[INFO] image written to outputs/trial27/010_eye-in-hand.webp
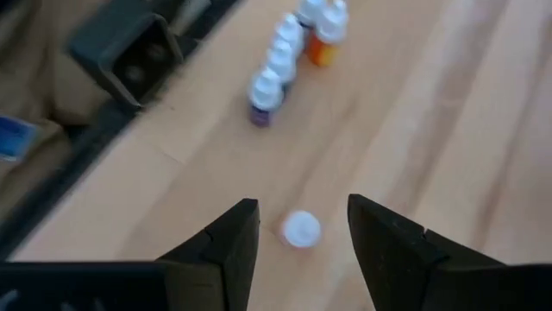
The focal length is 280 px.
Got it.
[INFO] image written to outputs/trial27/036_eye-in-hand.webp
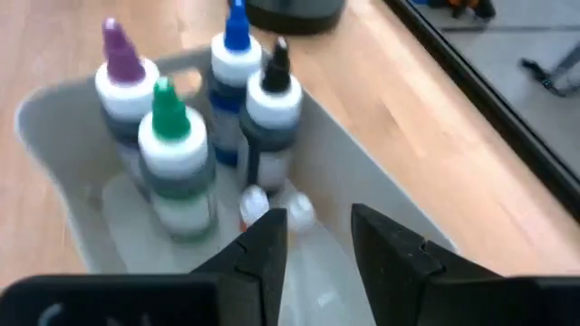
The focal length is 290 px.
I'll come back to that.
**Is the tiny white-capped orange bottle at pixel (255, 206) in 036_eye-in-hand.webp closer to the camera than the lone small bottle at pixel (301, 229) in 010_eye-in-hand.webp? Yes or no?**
no

